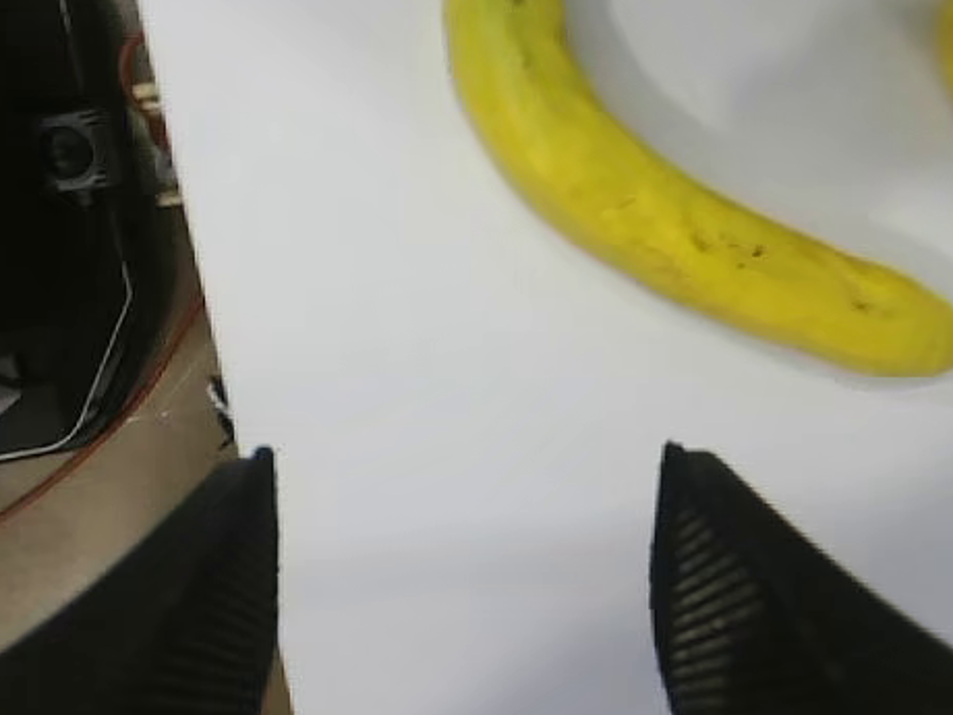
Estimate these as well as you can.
Does the banana lie left or right of the jaws?
Right
